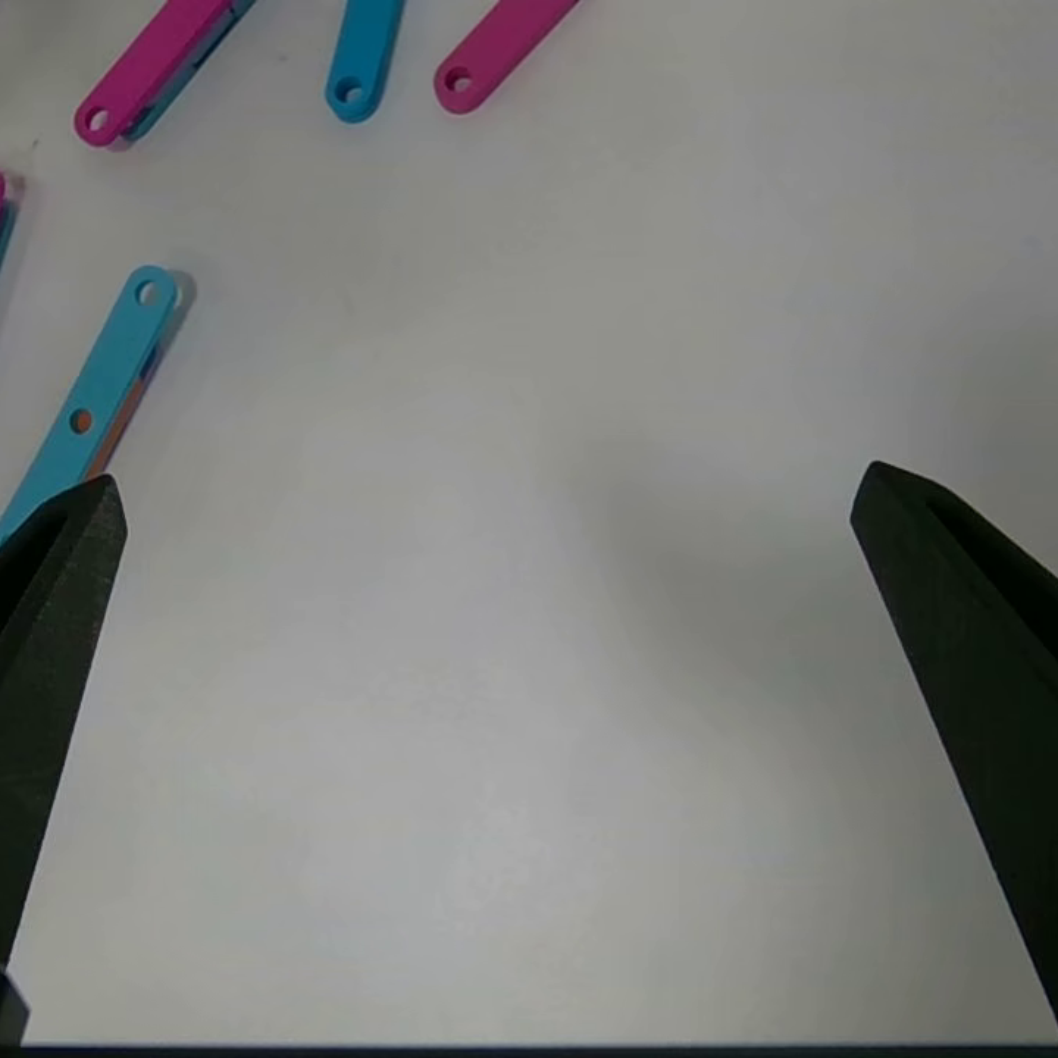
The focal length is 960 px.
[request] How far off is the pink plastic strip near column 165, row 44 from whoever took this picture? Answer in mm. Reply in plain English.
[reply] 339 millimeters from the camera.
